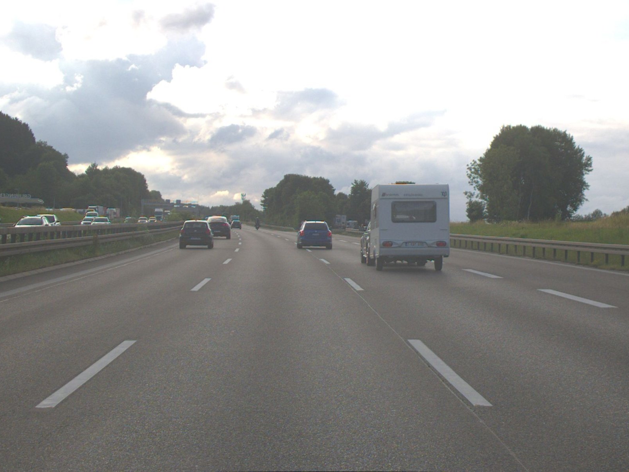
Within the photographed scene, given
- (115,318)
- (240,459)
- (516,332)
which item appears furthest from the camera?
(115,318)

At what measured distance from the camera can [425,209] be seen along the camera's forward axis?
122 feet

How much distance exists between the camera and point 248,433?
9.44m

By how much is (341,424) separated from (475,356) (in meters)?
5.12

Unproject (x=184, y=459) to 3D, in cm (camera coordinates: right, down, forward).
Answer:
(-82, 140, 849)

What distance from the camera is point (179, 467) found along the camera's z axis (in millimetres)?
8175

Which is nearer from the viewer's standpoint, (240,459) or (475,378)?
(240,459)

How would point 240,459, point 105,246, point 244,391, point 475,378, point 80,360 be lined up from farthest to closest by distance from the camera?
1. point 105,246
2. point 80,360
3. point 475,378
4. point 244,391
5. point 240,459

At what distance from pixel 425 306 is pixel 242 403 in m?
12.1

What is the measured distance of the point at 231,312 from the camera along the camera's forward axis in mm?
21165

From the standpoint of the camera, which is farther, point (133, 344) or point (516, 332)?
point (516, 332)

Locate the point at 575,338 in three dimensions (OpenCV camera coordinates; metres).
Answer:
(3.31, 1.28, 17.06)

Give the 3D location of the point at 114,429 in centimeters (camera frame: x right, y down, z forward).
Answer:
(-143, 138, 965)

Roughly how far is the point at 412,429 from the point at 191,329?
8830 millimetres

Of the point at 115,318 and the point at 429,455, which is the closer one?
the point at 429,455

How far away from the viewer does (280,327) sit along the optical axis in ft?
60.8

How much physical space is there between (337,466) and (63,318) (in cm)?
1234

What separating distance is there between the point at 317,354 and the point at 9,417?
16.8 ft

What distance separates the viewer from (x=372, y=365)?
1385cm

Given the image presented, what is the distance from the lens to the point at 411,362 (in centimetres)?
1408

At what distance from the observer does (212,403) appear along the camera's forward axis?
11027mm

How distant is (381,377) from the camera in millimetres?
12856

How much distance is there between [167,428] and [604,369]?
217 inches
